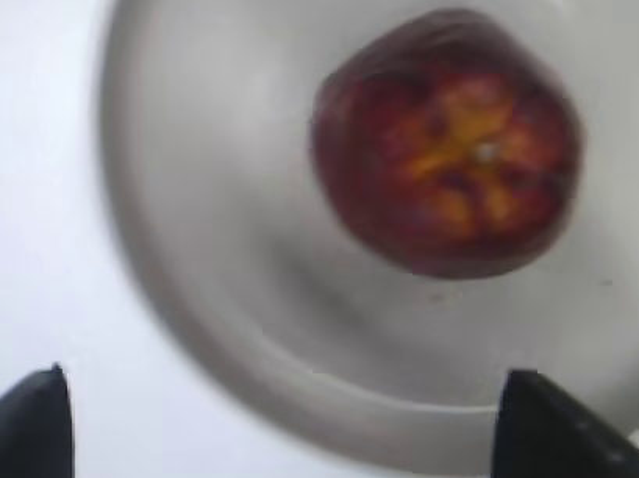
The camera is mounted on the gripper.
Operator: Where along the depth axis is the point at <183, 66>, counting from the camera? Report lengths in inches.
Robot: roughly 9.8 inches
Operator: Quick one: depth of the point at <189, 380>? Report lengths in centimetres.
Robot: roughly 27.0 centimetres
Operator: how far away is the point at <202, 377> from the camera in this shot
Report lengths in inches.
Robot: roughly 10.6 inches
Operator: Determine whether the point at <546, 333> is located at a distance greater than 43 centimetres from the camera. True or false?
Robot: false
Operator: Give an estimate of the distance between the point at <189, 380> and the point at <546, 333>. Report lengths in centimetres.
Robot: roughly 12.5 centimetres
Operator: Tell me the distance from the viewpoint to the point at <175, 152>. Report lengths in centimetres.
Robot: roughly 25.4 centimetres
